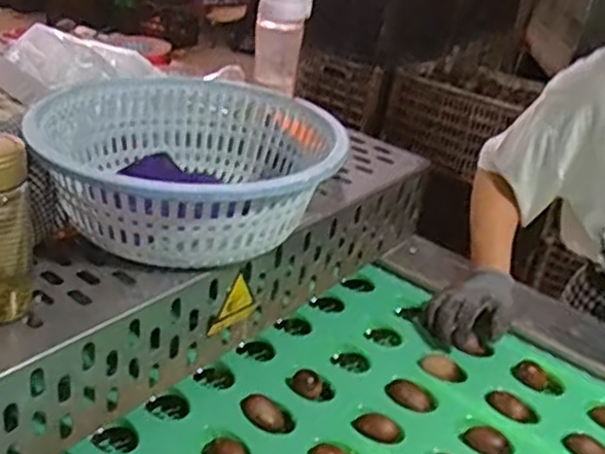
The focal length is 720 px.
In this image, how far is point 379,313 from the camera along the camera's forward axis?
1066 millimetres

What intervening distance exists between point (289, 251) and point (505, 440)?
13.23 inches

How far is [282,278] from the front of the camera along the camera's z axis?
36.83 inches

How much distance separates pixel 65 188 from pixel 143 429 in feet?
0.937

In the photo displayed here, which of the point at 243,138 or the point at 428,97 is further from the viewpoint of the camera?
the point at 428,97

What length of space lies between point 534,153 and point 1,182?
732 millimetres

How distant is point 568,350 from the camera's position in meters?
1.006

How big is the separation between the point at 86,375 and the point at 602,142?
0.699m

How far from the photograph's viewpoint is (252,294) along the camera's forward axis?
2.922ft

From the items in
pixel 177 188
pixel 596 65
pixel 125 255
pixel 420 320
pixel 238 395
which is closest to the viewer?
pixel 177 188

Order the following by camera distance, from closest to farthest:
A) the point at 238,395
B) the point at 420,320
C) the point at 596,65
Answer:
the point at 238,395 < the point at 596,65 < the point at 420,320

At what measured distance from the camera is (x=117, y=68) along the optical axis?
100.5 centimetres

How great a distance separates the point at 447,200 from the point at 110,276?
1352mm

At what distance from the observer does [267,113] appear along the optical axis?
0.988 metres

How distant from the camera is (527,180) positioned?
3.511ft

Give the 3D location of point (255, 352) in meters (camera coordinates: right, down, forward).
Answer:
(-0.064, 0.168, 0.963)

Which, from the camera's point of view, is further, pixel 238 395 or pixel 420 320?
pixel 420 320

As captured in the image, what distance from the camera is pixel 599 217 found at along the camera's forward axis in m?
1.000

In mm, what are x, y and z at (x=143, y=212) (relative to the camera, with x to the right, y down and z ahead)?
(-160, -15, 710)

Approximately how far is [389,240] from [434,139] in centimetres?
86.2

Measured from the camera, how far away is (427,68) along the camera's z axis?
2.083 meters

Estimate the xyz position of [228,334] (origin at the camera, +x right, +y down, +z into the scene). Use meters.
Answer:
(-0.092, 0.132, 0.878)
